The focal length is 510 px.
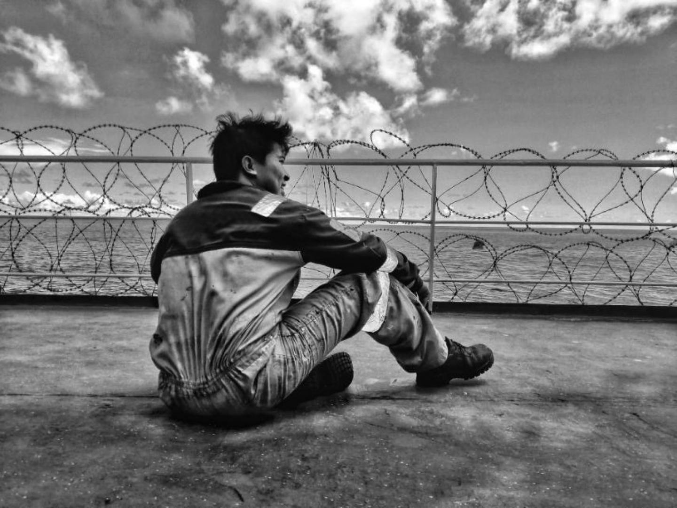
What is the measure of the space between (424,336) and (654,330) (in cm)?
235

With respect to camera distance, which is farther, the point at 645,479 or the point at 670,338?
the point at 670,338

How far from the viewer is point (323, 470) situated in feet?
4.73

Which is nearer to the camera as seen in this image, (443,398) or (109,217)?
(443,398)

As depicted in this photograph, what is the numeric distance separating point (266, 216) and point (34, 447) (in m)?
1.02

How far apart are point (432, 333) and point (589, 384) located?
0.87 meters

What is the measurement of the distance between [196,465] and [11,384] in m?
1.23

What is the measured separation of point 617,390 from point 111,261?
10.9 feet

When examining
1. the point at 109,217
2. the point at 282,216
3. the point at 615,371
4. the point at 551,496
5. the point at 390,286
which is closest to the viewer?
the point at 551,496

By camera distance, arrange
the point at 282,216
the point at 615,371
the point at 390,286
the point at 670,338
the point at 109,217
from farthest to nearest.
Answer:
the point at 109,217 → the point at 670,338 → the point at 615,371 → the point at 390,286 → the point at 282,216

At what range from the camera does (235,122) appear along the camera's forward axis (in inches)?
73.3

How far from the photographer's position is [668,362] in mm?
2715

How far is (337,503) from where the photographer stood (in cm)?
128

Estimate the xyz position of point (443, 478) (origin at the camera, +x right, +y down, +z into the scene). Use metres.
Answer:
(0.29, 0.63, 1.41)

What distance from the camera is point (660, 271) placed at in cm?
2020

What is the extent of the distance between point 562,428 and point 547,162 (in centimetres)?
255

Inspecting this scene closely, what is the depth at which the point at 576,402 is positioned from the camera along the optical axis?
6.78 ft

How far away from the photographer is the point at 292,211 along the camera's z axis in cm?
163

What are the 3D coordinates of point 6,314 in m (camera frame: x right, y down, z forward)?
(-2.48, 0.45, 3.77)

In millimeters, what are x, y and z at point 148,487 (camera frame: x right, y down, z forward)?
(-505, 620, 1345)

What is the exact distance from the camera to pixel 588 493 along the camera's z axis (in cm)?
136

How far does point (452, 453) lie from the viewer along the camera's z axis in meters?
1.57
